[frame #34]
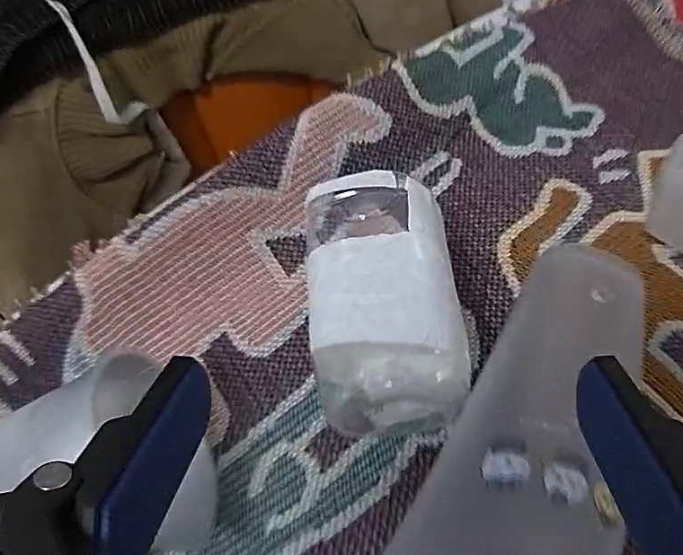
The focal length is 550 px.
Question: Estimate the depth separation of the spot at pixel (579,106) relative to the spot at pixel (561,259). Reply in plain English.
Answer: From the viewpoint, the spot at pixel (579,106) is farther than the spot at pixel (561,259) by approximately 0.113 m.

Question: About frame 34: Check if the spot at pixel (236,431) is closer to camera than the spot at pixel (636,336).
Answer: No.

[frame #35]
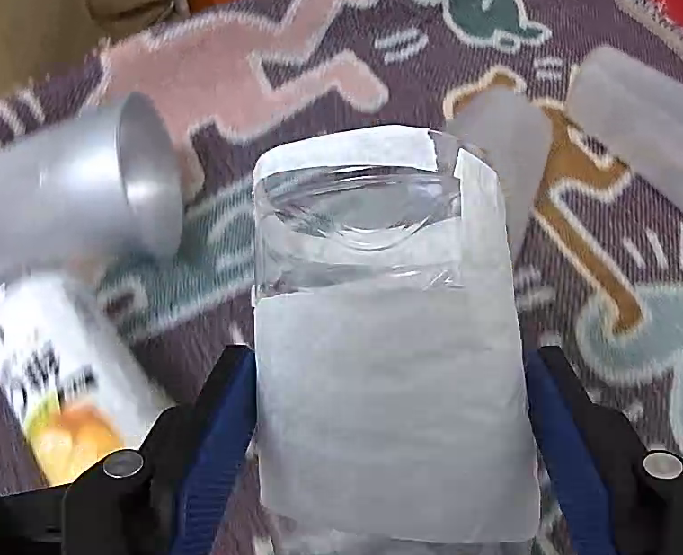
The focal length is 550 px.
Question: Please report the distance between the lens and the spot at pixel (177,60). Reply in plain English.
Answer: Along the camera's viewing axis, the spot at pixel (177,60) is 0.323 m out.

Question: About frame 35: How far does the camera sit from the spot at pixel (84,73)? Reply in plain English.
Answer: From where the picture was taken, the spot at pixel (84,73) is about 0.306 m away.

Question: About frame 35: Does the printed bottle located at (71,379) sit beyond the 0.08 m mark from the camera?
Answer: Yes.

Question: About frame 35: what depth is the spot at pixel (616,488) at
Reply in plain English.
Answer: From the lens, the spot at pixel (616,488) is about 0.071 m away.

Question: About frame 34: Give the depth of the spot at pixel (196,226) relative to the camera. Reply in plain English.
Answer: The distance between the lens and the spot at pixel (196,226) is 0.288 m.

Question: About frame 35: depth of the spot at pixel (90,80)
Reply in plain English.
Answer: The picture puts the spot at pixel (90,80) at a depth of 0.307 m.

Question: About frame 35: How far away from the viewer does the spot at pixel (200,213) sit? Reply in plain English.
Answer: The camera sees the spot at pixel (200,213) at a depth of 0.299 m.

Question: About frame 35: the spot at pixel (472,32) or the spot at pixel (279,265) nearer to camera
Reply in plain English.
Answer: Checking the spot at pixel (472,32) against the spot at pixel (279,265), the one with less depth is the spot at pixel (279,265).

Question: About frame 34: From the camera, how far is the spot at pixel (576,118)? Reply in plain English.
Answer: From the lens, the spot at pixel (576,118) is about 0.313 m away.

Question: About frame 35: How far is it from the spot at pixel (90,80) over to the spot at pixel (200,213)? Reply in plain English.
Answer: Taking depth into account, the spot at pixel (90,80) and the spot at pixel (200,213) are 0.118 m apart.

